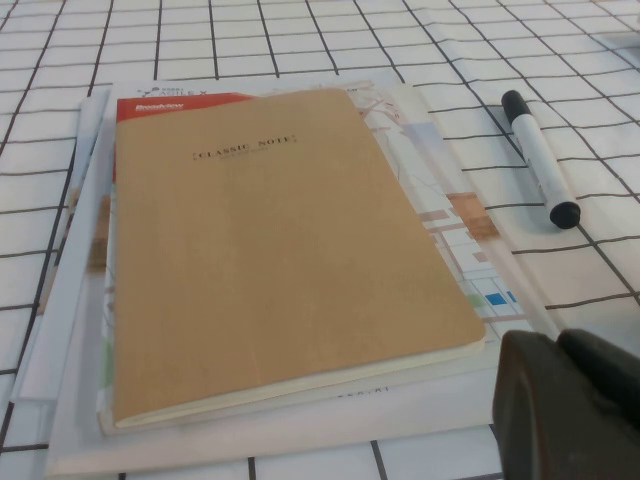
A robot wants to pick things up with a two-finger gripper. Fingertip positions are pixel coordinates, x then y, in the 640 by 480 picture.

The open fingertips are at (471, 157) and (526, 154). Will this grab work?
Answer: No

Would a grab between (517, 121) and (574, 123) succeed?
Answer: No

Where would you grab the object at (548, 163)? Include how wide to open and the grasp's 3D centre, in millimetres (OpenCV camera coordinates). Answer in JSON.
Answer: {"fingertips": [[504, 155], [560, 155]], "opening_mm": 35, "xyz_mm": [139, -59, 389]}

